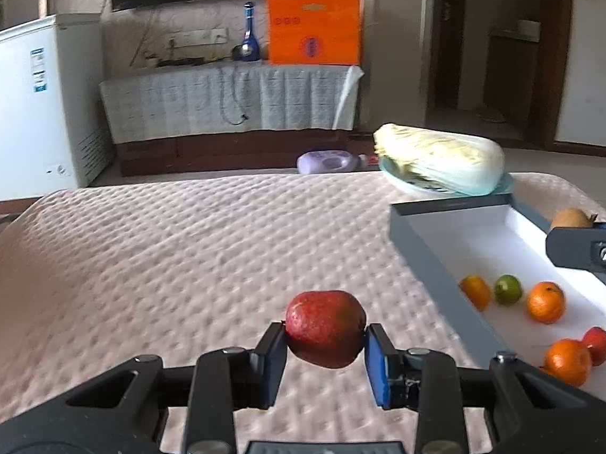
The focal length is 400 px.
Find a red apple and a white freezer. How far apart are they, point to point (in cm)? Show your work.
Red apple: at (326, 327), depth ≈ 14.2 cm
White freezer: at (16, 104), depth ≈ 130.5 cm
Gap across the image ≈ 154.3 cm
Depth gap = 130.5 - 14.2 = 116.3 cm
Straight-line distance = √(gap across the image² + depth gap²) = √(154.3² + 116.3²) = 193.2 cm
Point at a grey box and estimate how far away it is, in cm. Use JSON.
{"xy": [439, 273], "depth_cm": 33.2}
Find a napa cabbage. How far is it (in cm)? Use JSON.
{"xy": [439, 160], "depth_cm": 53.5}
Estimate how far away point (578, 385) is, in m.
0.236
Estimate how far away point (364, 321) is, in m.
0.151
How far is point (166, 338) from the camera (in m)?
0.306
